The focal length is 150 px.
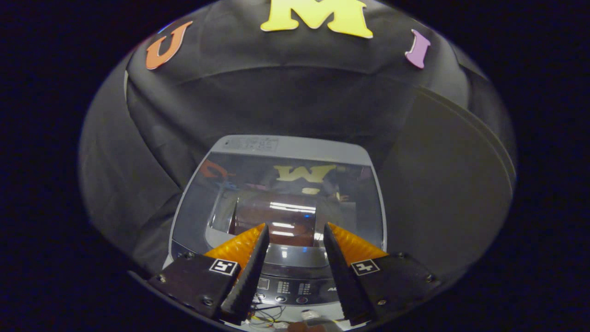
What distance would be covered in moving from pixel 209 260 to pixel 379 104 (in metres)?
0.655

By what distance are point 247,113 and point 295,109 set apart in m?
0.188

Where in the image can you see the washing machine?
(281, 202)

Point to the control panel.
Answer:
(290, 288)

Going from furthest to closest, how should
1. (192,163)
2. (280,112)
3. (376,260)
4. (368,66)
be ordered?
(192,163) → (280,112) → (368,66) → (376,260)

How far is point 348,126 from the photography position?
0.573 metres

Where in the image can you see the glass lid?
[286, 185]

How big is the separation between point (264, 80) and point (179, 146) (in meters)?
0.644

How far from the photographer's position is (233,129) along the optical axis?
587mm

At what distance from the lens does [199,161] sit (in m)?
0.752

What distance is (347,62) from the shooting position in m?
0.348

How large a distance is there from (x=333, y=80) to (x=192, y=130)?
2.197 feet

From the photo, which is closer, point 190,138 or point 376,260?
point 376,260

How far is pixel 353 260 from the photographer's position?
0.078 meters

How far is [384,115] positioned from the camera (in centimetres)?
51.0

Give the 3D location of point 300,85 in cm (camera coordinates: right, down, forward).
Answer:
(0.5, -32.1, 43.2)

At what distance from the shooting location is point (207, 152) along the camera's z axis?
27.36 inches

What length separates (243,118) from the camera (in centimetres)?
54.4

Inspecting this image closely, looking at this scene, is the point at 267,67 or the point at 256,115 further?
the point at 256,115

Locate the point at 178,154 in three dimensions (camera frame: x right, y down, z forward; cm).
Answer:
(-72.4, -9.0, 66.1)
